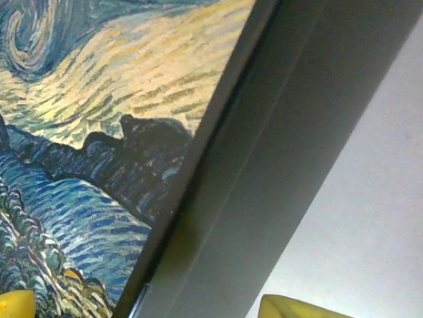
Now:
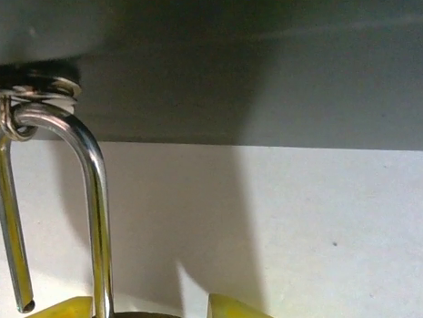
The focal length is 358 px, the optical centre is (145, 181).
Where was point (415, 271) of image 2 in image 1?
out of view
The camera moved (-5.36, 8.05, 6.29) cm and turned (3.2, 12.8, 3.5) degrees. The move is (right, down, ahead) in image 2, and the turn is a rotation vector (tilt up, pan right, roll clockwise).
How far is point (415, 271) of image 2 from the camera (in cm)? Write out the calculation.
Match in image 1: out of view, so can't triangulate
Depth ≈ 8.0 cm
